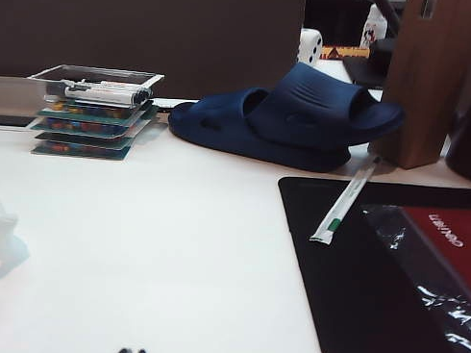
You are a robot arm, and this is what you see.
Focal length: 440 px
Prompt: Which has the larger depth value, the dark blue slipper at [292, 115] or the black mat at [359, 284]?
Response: The dark blue slipper.

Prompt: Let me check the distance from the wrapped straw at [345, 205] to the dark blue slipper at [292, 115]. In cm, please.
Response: It comes to 14 centimeters.

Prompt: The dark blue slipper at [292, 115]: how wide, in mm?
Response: I'd say 94 millimeters.

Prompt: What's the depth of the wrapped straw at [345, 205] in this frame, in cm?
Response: Maybe 47 centimeters.

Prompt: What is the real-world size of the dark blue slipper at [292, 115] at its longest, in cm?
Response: About 14 centimeters.

